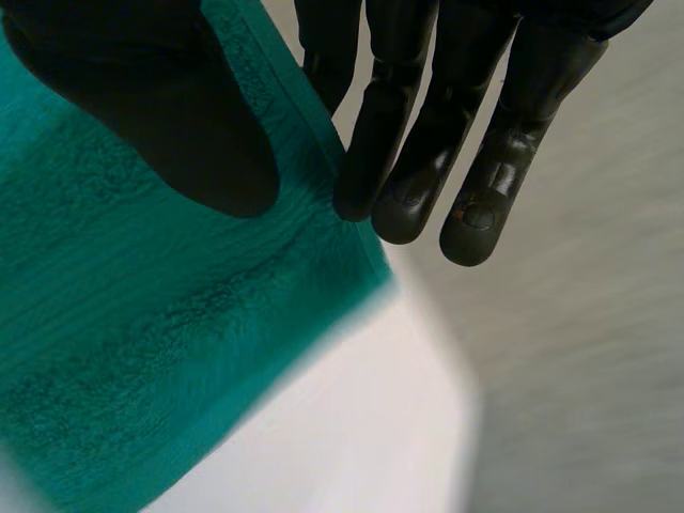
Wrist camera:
The spot at (579, 479) appears at a camera distance of 65 centimetres.
The spot at (438, 219) is at a depth of 63 centimetres.
The distance from the camera to the spot at (597, 347) is 59 centimetres.
